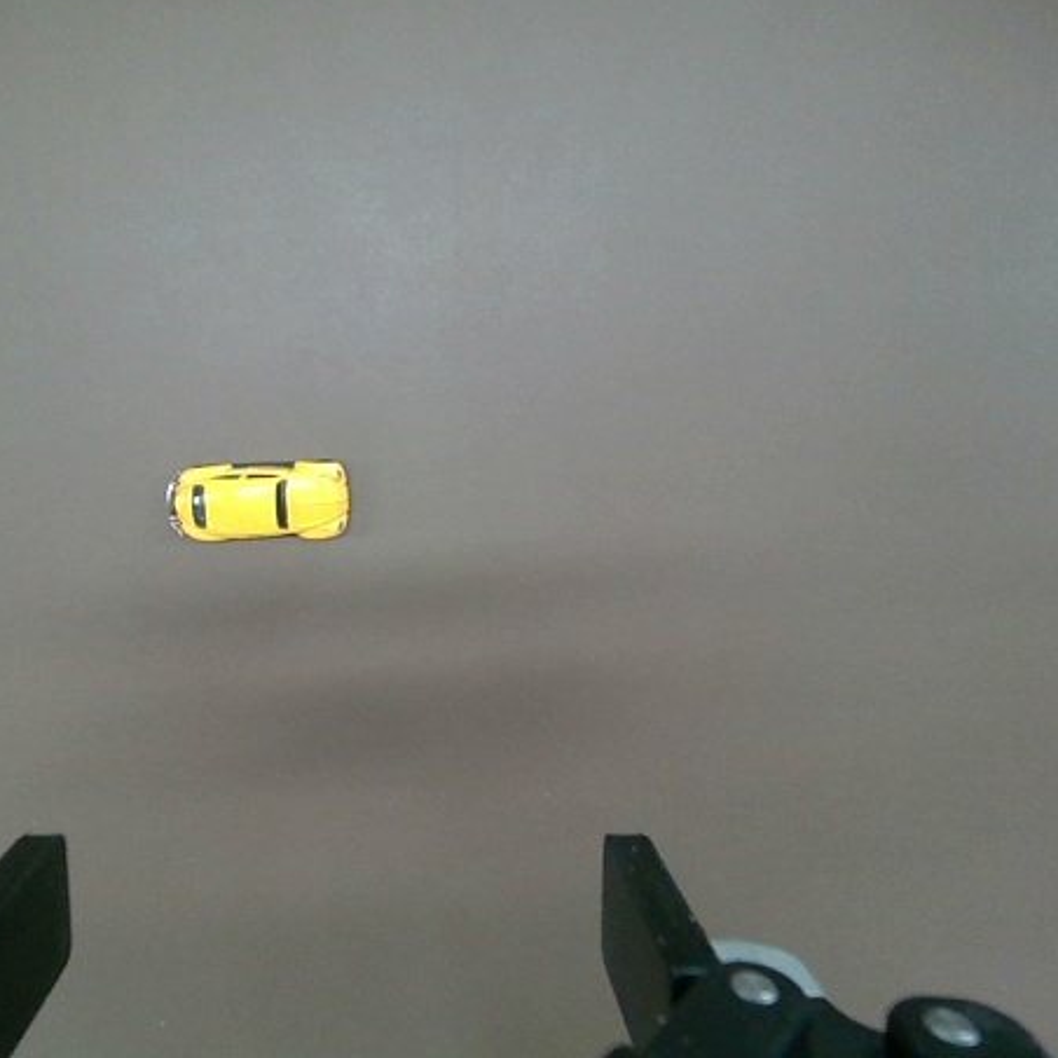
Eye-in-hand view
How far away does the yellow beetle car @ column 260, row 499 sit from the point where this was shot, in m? 0.534 metres
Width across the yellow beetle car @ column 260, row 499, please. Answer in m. 0.043 metres
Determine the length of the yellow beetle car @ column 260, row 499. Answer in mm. 108 millimetres
